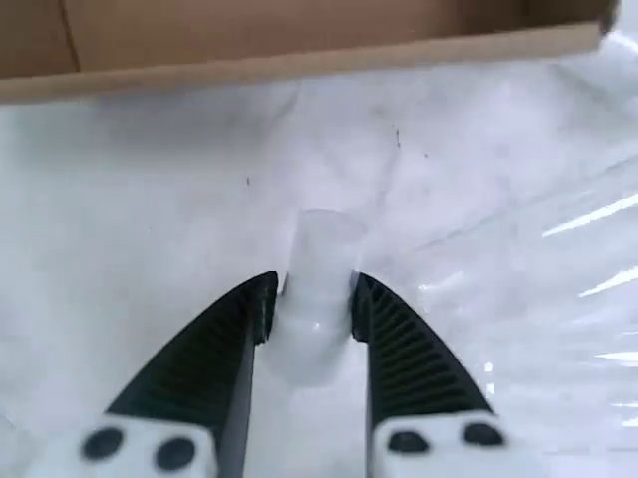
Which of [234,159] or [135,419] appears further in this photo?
[234,159]

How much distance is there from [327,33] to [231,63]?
1.99 inches

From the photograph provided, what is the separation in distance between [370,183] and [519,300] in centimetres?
7.0

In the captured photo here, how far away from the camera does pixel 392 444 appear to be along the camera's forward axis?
7.6 centimetres

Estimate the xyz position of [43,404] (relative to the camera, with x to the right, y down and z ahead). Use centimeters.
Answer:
(-13.8, 8.0, 21.7)

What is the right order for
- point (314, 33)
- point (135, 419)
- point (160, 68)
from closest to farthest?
1. point (135, 419)
2. point (160, 68)
3. point (314, 33)

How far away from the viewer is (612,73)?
0.444 ft

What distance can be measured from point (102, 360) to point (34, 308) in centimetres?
3.8

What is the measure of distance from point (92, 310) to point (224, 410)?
13.8 cm

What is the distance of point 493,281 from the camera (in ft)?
0.544

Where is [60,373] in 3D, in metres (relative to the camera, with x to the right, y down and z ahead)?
(-0.125, 0.063, 0.210)

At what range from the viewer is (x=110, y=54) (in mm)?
159

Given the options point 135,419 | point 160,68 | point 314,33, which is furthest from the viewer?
point 314,33

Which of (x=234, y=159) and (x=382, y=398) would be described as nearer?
(x=382, y=398)

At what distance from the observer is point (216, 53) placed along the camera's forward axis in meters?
0.153

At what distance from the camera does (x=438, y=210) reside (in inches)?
6.32

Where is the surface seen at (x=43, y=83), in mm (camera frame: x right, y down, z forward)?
(-75, -41, 118)

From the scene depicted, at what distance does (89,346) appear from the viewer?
20.2 cm

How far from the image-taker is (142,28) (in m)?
0.155

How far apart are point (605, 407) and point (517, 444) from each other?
0.428 ft

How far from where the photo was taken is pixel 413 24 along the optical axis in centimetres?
14.2

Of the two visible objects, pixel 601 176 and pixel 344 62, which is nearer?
pixel 344 62

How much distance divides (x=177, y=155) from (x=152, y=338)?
8.1 centimetres
